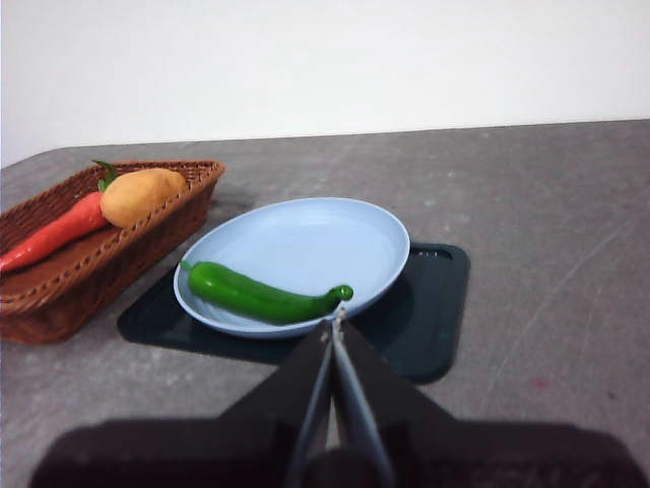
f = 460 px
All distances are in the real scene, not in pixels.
Between point (x=411, y=254) and point (x=45, y=265), the distance is 36.2 cm.
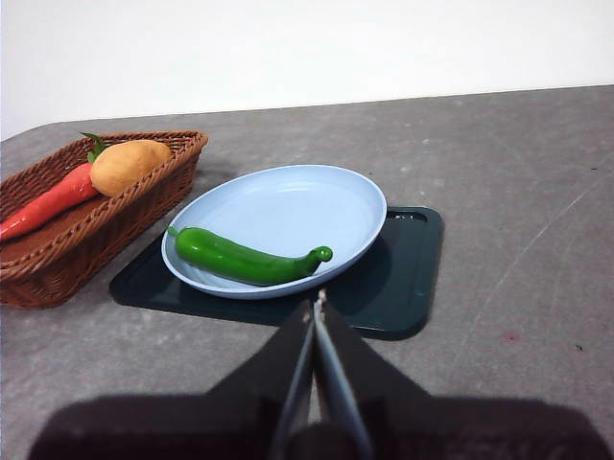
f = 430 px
Between point (x=476, y=320) and point (x=39, y=397), the distance is 29.2 cm.
